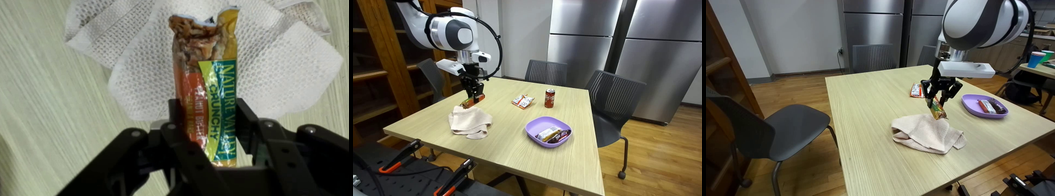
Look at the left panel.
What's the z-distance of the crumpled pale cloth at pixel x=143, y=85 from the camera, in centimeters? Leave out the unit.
24.5
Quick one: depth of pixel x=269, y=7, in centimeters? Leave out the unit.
23.9
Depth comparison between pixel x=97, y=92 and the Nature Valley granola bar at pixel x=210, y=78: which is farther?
pixel x=97, y=92
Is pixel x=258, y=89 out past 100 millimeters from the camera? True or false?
True
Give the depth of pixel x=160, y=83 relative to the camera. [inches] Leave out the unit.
9.6
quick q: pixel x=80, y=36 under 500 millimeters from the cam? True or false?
True
